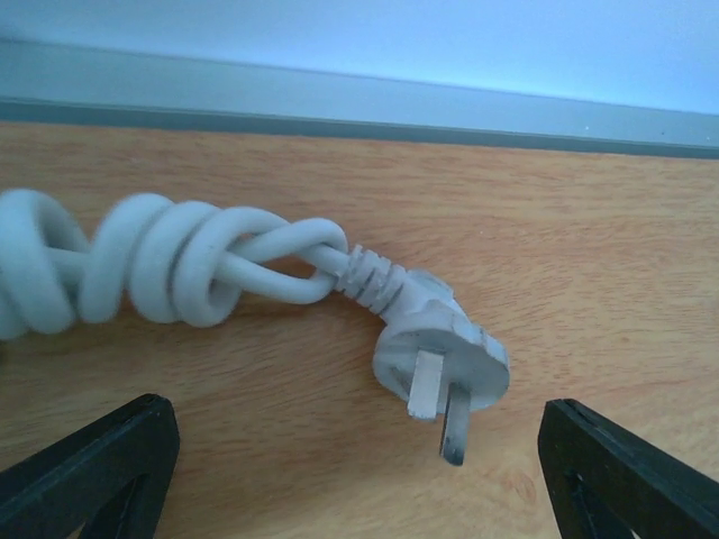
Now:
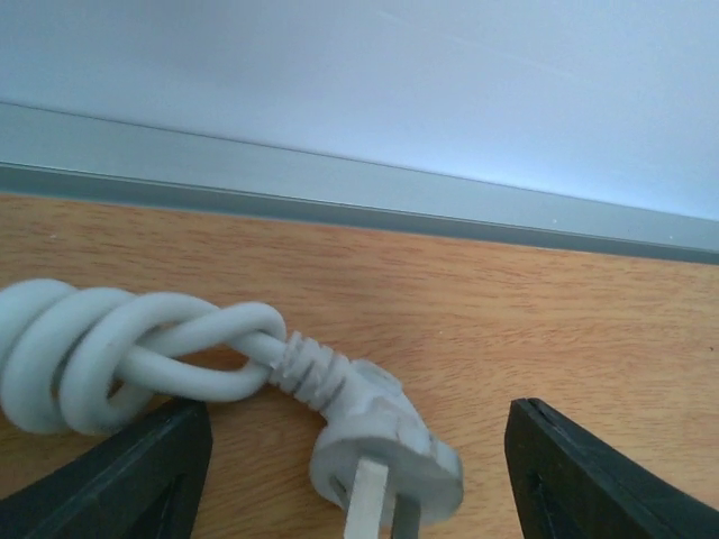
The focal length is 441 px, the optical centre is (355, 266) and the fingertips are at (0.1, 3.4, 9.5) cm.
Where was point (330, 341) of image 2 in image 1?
[382, 243]
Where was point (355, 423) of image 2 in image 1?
[414, 319]
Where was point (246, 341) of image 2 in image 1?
[313, 253]
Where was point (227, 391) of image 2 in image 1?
[302, 295]
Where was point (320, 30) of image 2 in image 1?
out of view
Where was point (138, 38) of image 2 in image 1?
out of view
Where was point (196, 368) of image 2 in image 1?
[276, 274]
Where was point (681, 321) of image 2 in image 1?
[714, 217]
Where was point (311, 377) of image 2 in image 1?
[373, 284]
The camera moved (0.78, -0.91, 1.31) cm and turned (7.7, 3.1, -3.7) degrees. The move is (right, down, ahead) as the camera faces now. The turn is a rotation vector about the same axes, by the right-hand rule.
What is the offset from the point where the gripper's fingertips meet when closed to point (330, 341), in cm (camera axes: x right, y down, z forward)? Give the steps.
In image 1: (382, 243)
Lens distortion: small
Without the rotation = (382, 243) rotated by (-7.7, -3.1, 3.7) degrees = (358, 303)
Shift in y = 303 - 341 = -38 px
Pixels from centre = 303 - 266 = 37 px
Depth = (focal length * move down - pixels from centre * move ahead) / shift = (441 * (-0.91) - 37 * 1.31) / (-38) = (-401.31 - 48.47) / (-38) = -449.78 / (-38) = 11.8 cm
Right of the camera = (x - centre x) * depth / focal length = (330 - 355) * 11.8 / 441 = -0.7 cm
Down from the camera = (y - centre y) * depth / focal length = (341 - 266) * 11.8 / 441 = 2.0 cm
From the fingertips = (right, down, depth) - fingertips = (-0.7, 2.0, 11.8) - (0.1, 3.4, 9.5) = (-0.8, -1.4, 2.3) cm
Between the fingers? no
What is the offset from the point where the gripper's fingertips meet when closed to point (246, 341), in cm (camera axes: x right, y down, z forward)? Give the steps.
In image 1: (313, 253)
Lens distortion: small
Without the rotation = (313, 253) rotated by (-7.7, -3.1, 3.7) degrees = (288, 309)
Shift in x = 288 - 246 = 42 px
Pixels from centre = 288 - 355 = -67 px
Depth = (focal length * move right - pixels from centre * move ahead) / shift = (441 * 0.78 - (-67) * 1.31) / 42 = (343.98 - (-87.77)) / 42 = 431.75 / 42 = 10.3 cm
Right of the camera = (x - centre x) * depth / focal length = (246 - 355) * 10.3 / 441 = -2.5 cm
Down from the camera = (y - centre y) * depth / focal length = (341 - 266) * 10.3 / 441 = 1.8 cm
From the fingertips = (right, down, depth) - fingertips = (-2.5, 1.8, 10.3) - (0.1, 3.4, 9.5) = (-2.6, -1.6, 0.8) cm
Between the fingers? maybe
